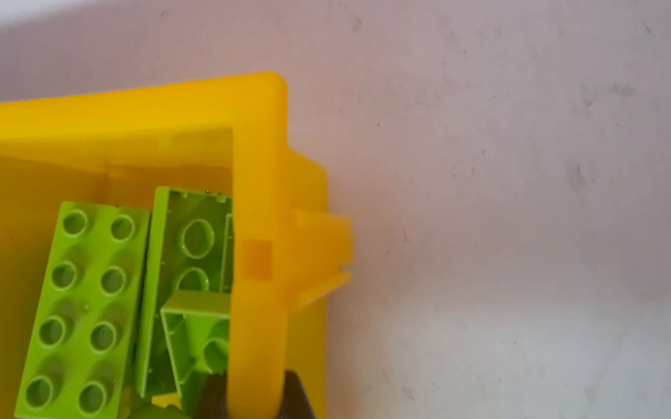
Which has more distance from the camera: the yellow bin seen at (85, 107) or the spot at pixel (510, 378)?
the spot at pixel (510, 378)
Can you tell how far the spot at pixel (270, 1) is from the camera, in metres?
0.175 metres
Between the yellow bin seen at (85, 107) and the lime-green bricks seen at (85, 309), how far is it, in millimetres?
65 millimetres
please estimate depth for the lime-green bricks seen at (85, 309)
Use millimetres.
131 millimetres
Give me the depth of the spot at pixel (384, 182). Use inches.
6.4 inches
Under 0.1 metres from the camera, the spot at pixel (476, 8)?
no
